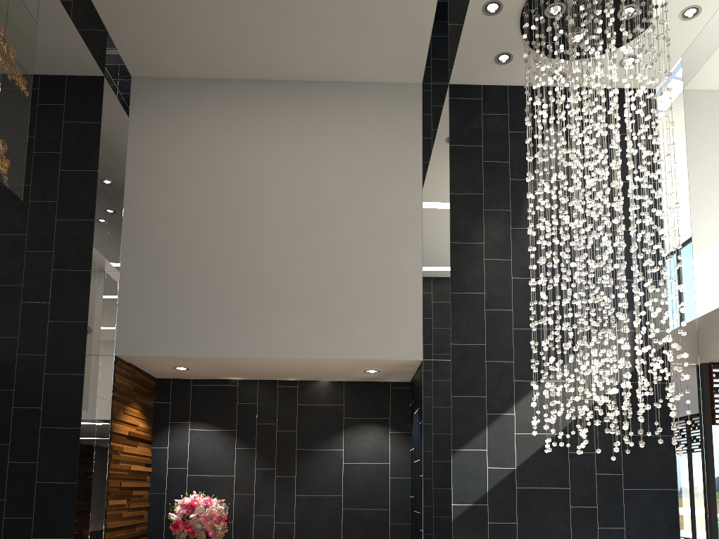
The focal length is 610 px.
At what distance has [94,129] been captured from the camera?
7.16 meters

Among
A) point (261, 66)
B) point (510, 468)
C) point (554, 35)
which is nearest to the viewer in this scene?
point (510, 468)

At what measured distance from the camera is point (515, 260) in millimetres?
6731

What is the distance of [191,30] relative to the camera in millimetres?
6740

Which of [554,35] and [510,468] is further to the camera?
[554,35]

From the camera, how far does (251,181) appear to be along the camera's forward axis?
6.98 metres

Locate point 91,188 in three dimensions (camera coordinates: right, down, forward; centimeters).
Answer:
(-288, -84, 692)

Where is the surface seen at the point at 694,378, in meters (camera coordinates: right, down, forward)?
(3.53, 1.13, 6.31)

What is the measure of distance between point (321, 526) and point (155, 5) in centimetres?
567

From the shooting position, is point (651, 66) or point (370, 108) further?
point (370, 108)

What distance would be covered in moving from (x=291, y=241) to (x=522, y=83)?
3.13m

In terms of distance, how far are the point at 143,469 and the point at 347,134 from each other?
4466 millimetres

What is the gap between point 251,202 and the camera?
22.6ft

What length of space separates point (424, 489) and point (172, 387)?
3484 mm

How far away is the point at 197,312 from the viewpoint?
6.46 m

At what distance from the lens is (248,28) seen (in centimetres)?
670

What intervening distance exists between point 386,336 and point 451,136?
2.37m

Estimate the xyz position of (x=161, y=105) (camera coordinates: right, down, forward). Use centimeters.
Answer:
(-217, -173, 727)

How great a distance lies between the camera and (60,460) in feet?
19.3

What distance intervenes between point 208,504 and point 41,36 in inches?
199

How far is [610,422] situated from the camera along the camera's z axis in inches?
241

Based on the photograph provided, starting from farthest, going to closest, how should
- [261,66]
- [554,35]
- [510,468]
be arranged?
1. [261,66]
2. [554,35]
3. [510,468]

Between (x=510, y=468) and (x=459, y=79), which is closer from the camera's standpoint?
(x=510, y=468)
